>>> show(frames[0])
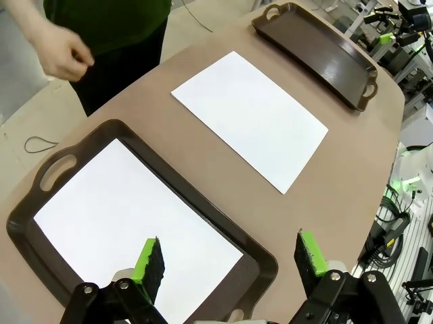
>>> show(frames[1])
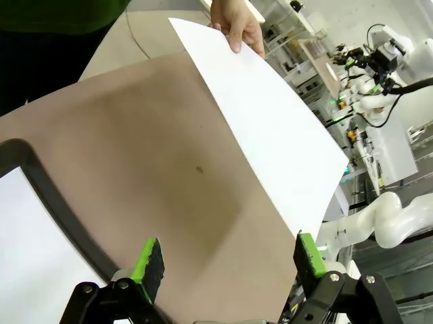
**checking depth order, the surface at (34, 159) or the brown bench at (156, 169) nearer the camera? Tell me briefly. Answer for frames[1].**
The surface at (34, 159).

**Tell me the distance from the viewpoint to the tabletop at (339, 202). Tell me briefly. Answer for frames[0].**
Maybe 47.3 centimetres.

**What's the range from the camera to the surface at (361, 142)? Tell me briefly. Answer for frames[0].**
55.3 centimetres, roughly.

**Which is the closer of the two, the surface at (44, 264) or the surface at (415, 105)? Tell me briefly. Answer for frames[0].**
The surface at (44, 264) is closest.

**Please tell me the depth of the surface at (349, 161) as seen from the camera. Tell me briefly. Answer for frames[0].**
51.9 centimetres or so.

